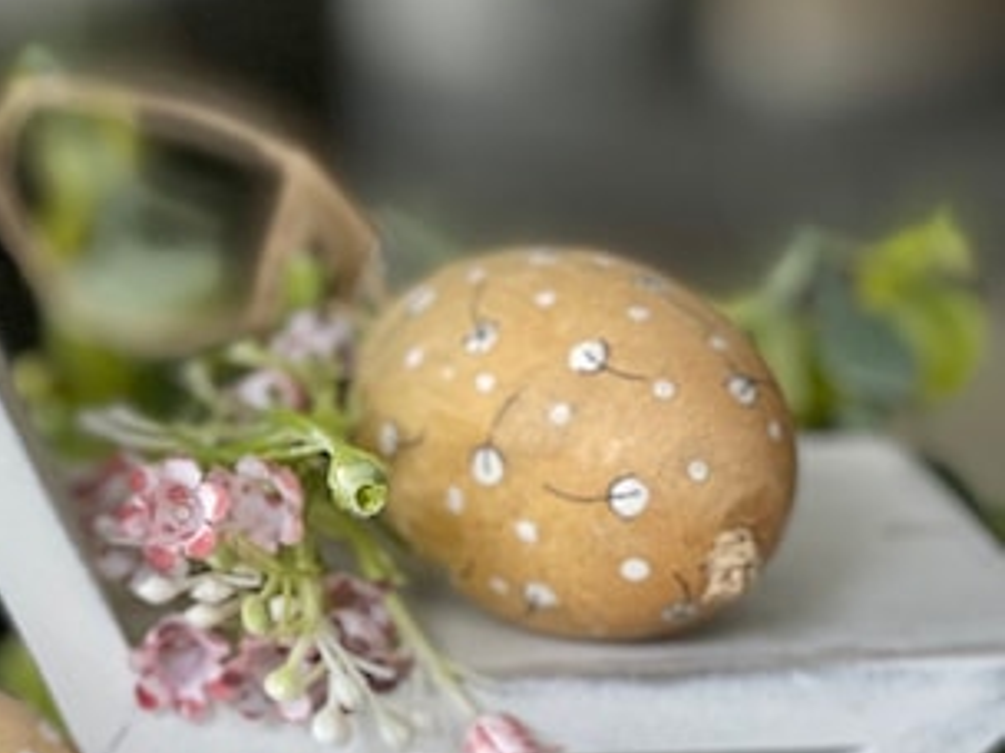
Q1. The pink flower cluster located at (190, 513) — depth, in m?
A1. 0.369m

